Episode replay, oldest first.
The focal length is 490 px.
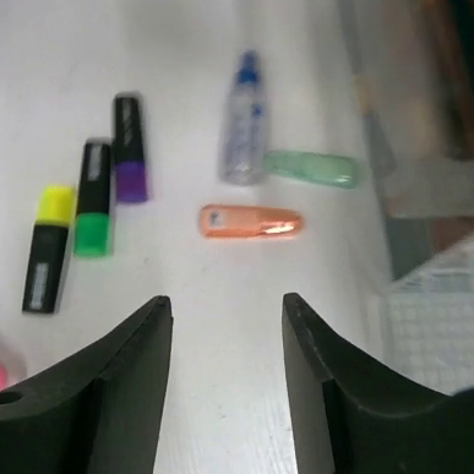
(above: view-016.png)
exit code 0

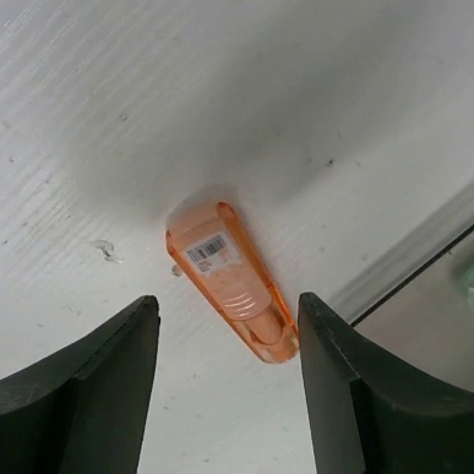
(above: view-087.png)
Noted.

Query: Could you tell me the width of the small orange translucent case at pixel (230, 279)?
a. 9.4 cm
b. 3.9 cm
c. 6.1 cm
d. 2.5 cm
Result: d.
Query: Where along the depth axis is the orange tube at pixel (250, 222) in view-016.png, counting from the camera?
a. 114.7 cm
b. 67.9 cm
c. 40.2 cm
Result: c.
